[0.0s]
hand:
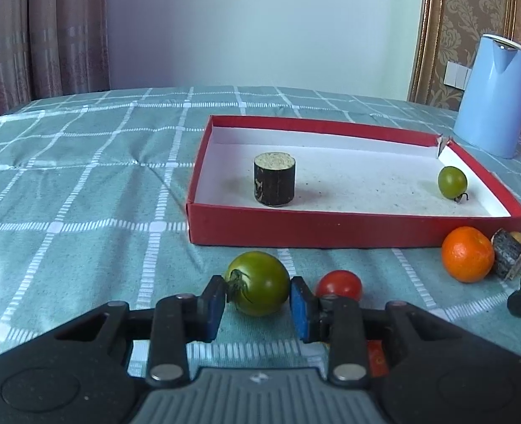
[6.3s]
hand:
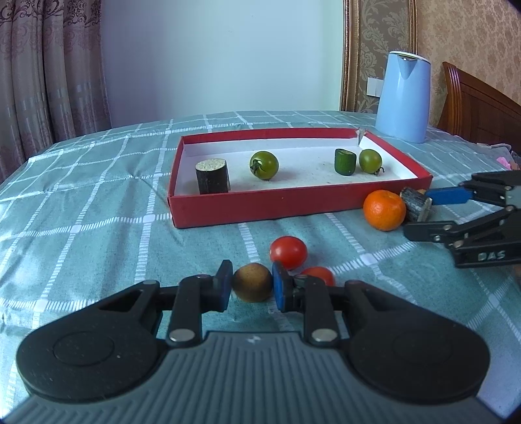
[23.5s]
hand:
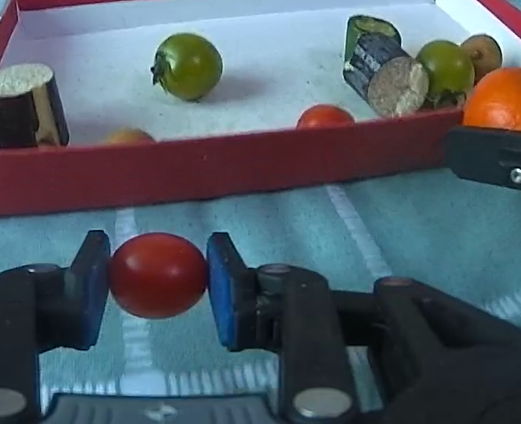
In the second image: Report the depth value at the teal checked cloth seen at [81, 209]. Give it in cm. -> 24.3
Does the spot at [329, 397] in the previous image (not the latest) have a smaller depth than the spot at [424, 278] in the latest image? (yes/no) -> Yes
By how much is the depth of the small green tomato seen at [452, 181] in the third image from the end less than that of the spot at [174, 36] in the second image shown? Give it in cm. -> 64.1
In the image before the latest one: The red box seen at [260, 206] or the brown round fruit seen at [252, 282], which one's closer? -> brown round fruit
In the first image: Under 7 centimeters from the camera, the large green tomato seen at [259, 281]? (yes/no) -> No
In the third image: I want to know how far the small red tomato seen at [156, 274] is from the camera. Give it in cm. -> 14.3
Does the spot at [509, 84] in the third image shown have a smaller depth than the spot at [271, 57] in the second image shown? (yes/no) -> Yes
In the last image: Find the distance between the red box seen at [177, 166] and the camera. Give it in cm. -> 21.4
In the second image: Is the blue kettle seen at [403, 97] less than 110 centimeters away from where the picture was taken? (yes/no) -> Yes
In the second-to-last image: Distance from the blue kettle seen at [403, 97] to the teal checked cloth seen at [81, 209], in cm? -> 68.9
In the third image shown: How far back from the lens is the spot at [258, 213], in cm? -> 22.9
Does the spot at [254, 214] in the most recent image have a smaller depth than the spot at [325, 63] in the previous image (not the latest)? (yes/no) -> Yes
